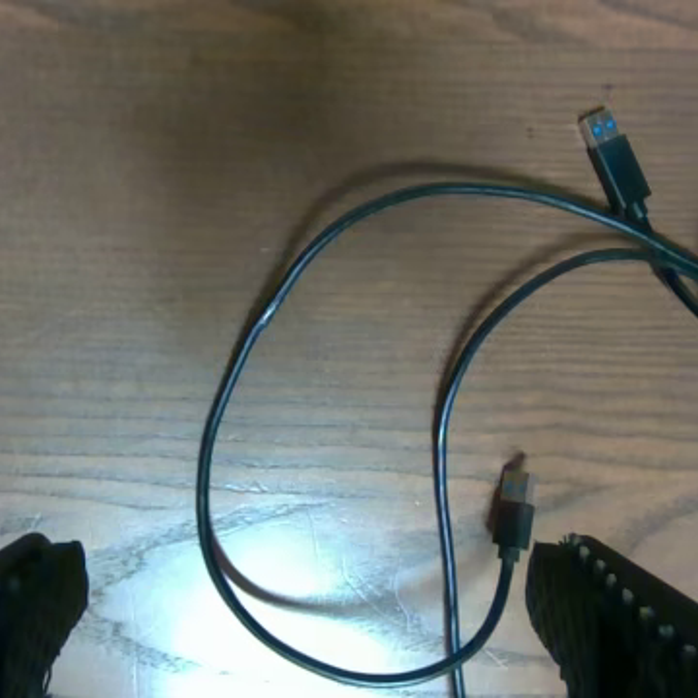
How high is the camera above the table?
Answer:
about 242 mm
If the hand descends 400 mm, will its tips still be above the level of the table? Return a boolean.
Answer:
false
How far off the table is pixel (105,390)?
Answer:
about 0 mm
